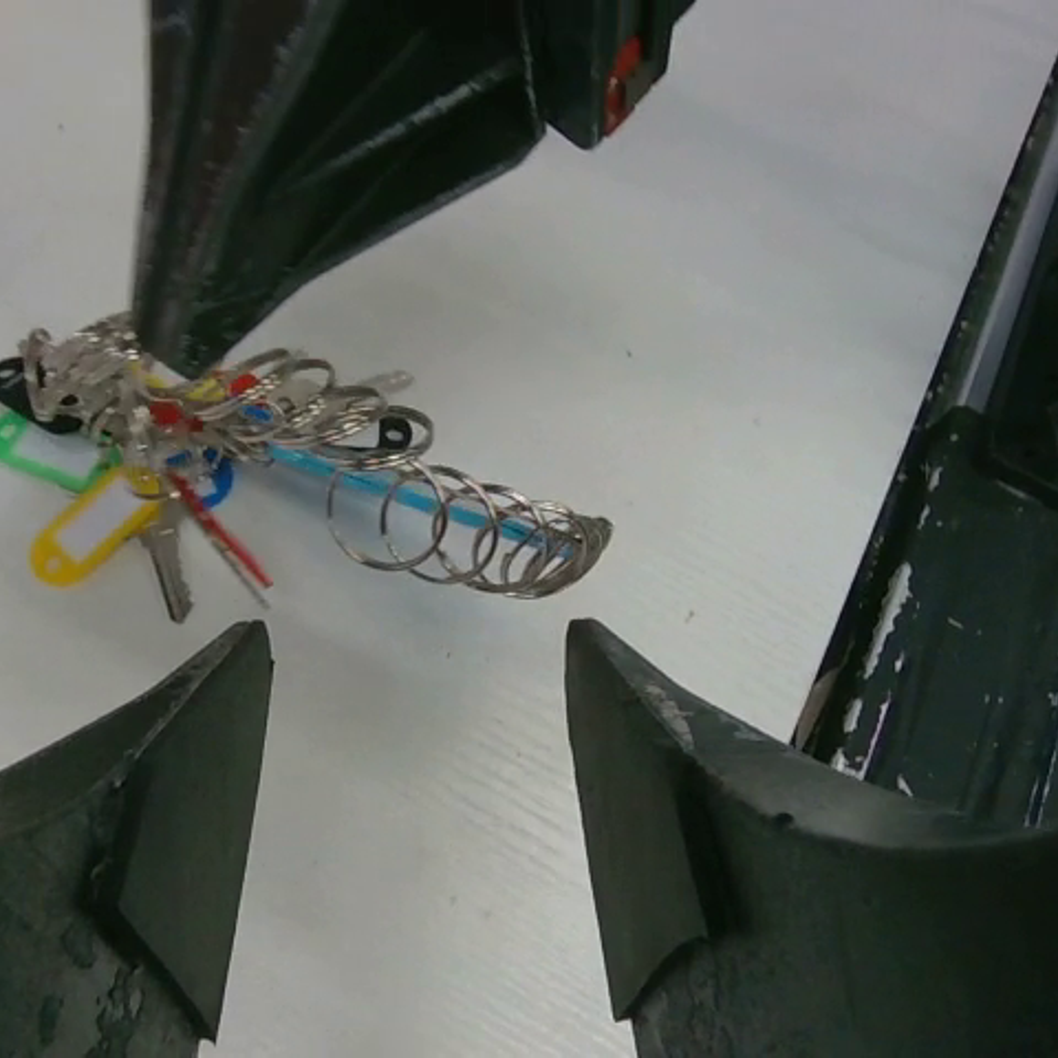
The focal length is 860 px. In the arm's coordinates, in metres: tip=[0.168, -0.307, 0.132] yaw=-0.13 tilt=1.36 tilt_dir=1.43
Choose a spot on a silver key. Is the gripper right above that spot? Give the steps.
Silver key: pixel (162, 534)
Where the gripper would land: (397, 777)
Error right in the picture ≈ -0.079 m
Error up in the picture ≈ 0.077 m
Picture right, in the arm's axes = (cos(yaw), sin(yaw)) = (cos(-0.13), sin(-0.13)) = (0.992, -0.130)
Picture up, in the arm's axes = (-sin(yaw), cos(yaw)) = (0.130, 0.992)
Move = error right · picture right + error up · picture up = -0.079 · (0.992, -0.130) + 0.077 · (0.130, 0.992) = (-0.068, 0.087) m
New position = tip + move = (0.168, -0.307) + (-0.068, 0.087) = (0.100, -0.220) m
Distance to move = √((-0.068)² + 0.087²) = 0.110 m
Lined up (within 0.02 m)? 0.110 ≥ 0.02, so no
